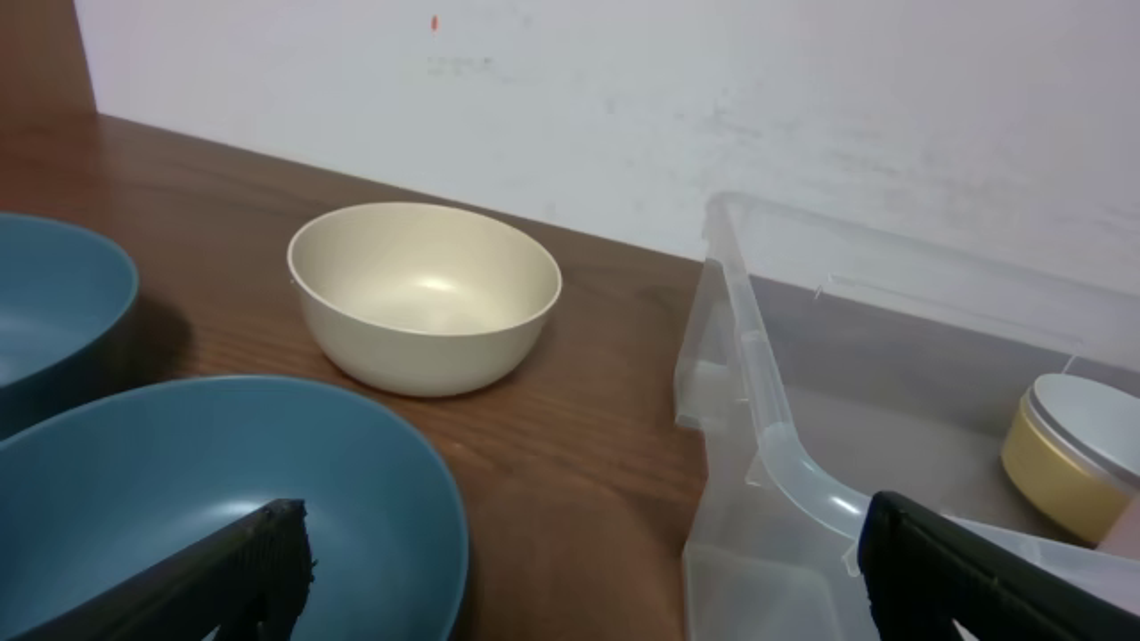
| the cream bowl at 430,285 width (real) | 14.8 centimetres |
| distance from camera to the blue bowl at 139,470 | 24.1 centimetres |
